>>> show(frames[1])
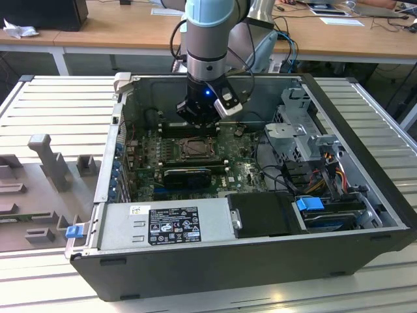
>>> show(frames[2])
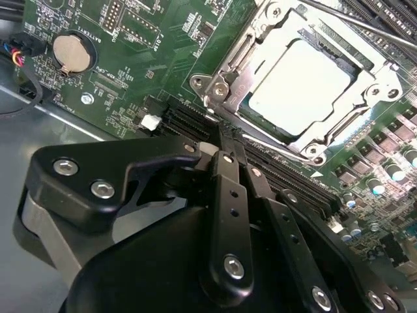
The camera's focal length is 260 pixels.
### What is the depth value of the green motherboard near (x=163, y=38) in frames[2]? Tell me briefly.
13.6 centimetres or so.

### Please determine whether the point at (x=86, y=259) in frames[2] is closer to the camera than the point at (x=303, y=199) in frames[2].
yes

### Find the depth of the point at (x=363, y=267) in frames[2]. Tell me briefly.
Depth: 9.0 centimetres.

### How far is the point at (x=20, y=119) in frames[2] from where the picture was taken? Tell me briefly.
That's 14.4 centimetres.

